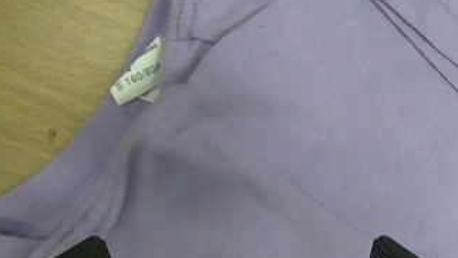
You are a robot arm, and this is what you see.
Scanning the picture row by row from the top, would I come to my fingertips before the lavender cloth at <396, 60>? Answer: no
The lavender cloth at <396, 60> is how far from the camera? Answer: 22.1cm
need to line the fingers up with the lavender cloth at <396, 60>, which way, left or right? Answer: right
